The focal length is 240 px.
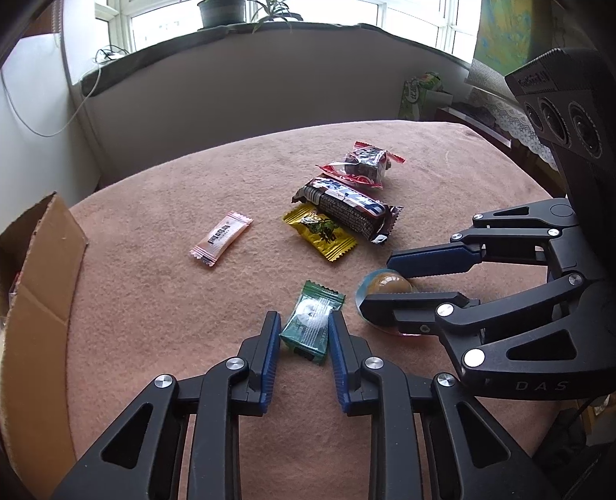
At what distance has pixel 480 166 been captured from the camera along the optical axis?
26.5cm

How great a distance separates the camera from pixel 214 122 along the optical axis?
1.900ft

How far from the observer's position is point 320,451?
81mm

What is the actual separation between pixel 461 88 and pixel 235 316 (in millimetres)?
1320

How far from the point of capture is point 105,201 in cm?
19.8

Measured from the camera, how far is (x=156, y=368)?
10.1 cm

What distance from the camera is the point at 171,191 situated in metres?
0.201

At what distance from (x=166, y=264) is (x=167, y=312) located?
39mm

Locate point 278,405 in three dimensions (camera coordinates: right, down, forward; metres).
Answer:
(-0.014, 0.074, 0.096)

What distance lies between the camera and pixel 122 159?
0.509m

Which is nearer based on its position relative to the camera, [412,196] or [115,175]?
[412,196]

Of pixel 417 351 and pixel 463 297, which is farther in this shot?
pixel 417 351

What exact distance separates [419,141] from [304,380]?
0.327 m

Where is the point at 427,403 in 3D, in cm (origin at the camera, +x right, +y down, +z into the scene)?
(4.0, 5.1, 6.1)

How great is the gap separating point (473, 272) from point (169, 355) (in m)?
0.210

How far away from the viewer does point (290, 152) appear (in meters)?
0.243

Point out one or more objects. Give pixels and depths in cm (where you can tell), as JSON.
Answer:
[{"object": "pink sachet", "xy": [220, 239], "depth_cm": 15.6}, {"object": "red-edged clear bag", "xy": [361, 165]}, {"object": "green wrapped candy", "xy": [311, 324], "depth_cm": 11.8}, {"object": "brown chocolate bar", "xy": [348, 208], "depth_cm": 16.1}, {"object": "yellow candy", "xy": [320, 231], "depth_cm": 15.9}, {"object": "cup", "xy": [386, 284], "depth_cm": 12.4}]

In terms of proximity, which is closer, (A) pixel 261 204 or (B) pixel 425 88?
(A) pixel 261 204
